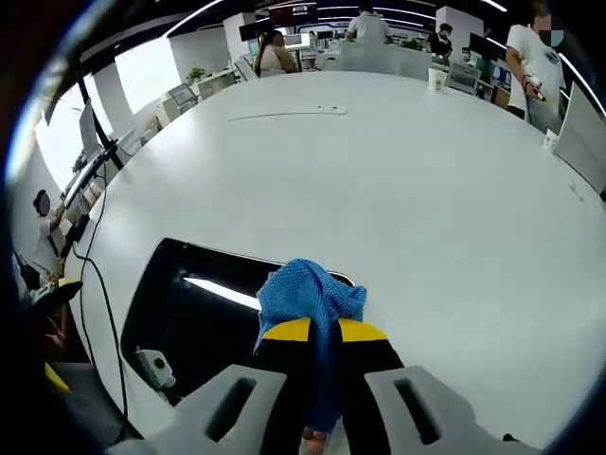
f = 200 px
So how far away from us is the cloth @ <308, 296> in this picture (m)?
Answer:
0.110 metres
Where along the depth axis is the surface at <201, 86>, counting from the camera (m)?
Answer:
2.493 metres
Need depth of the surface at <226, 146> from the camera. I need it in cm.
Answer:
31.0 centimetres
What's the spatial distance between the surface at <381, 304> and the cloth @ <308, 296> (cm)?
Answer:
5.8 centimetres
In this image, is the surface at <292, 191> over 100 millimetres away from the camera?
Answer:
yes
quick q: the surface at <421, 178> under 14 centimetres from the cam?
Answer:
no
